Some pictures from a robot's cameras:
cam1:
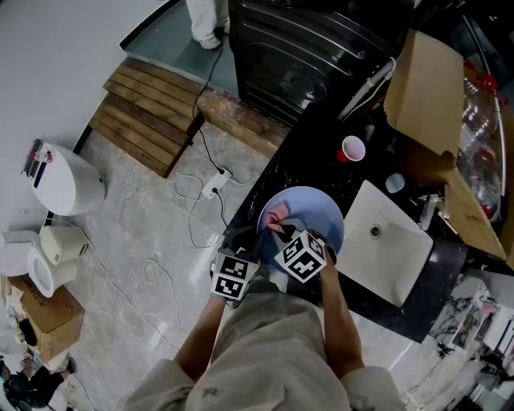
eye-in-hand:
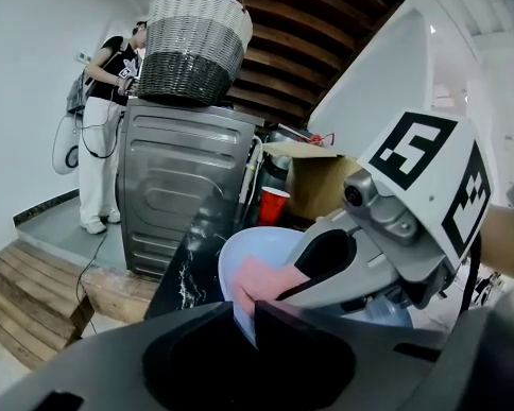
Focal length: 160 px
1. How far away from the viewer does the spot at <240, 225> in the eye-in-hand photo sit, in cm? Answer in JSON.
{"value_cm": 33.8}
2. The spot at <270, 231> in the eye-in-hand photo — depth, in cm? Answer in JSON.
{"value_cm": 26.8}
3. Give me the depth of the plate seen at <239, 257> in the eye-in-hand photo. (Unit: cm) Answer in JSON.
{"value_cm": 19.9}
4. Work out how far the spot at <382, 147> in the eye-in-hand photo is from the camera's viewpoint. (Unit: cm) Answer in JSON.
{"value_cm": 10.4}
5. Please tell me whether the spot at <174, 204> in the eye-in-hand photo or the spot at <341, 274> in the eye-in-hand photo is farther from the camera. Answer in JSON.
{"value": "spot at <174, 204> in the eye-in-hand photo"}
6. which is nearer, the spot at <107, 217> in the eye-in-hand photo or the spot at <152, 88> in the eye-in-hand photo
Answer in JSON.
{"value": "spot at <152, 88> in the eye-in-hand photo"}
